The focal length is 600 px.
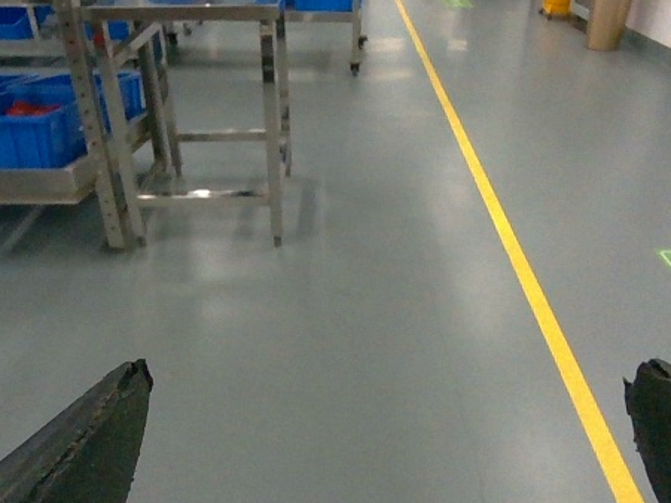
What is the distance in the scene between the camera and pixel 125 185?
189.1cm

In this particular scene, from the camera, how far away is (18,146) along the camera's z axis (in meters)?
1.668

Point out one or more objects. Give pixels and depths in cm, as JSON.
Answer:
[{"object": "like crate", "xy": [2, 127], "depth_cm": 163.7}]

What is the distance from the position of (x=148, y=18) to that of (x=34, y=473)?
175.2 centimetres

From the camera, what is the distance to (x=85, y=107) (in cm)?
171.5

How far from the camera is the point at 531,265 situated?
1.942 meters

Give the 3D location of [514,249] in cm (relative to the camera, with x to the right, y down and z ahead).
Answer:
(60.2, -0.9, 202.4)

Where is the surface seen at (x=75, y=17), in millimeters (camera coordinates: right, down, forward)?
(-695, -628, 1582)

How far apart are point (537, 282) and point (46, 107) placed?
5.701 feet

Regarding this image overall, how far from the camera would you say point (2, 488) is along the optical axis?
2.71 inches

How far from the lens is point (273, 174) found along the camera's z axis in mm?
1886

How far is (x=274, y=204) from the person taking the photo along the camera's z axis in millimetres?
1940

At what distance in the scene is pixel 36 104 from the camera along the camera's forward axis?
80.56 inches

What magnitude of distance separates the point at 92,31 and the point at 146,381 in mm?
1800

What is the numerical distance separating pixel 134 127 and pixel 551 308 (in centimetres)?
161.5
